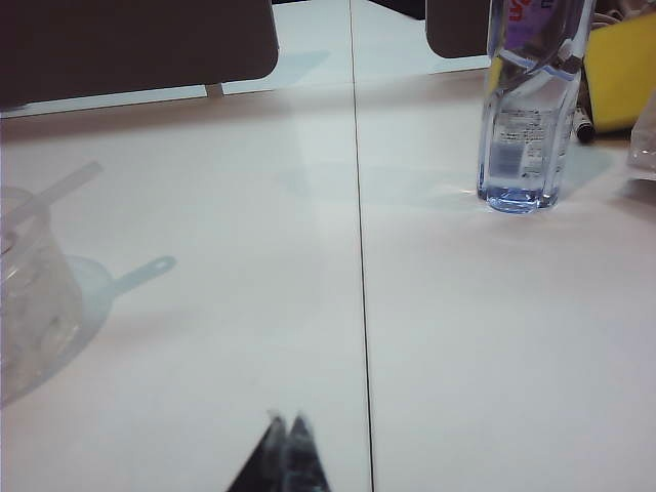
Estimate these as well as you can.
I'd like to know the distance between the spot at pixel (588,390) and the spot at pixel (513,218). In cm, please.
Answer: Roughly 15.8 cm
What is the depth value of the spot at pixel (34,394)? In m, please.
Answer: Roughly 0.271 m
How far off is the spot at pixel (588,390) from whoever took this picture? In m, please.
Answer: Roughly 0.239 m
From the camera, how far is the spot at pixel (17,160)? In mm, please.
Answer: Roughly 558 mm
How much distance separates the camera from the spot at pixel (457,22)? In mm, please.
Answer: Roughly 581 mm
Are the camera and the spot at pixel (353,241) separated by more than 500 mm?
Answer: No
